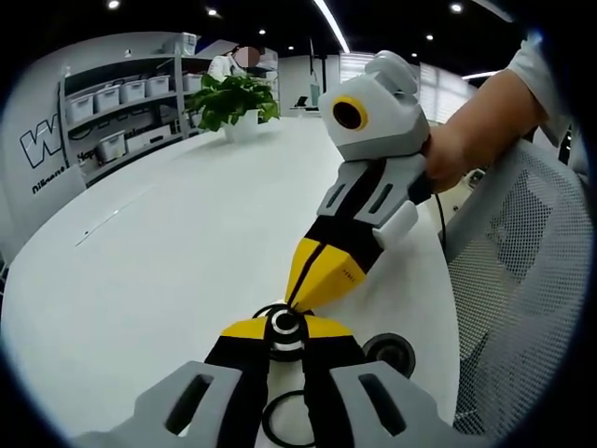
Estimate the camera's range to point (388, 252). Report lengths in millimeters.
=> I'd say 201 mm.
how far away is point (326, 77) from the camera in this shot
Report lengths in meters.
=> It's roughly 4.079 m from the lens.
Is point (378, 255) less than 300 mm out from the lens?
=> yes
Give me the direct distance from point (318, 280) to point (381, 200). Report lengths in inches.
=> It's about 2.6 in.
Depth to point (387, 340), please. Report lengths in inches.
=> Approximately 4.1 in.
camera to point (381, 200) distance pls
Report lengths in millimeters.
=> Roughly 120 mm.
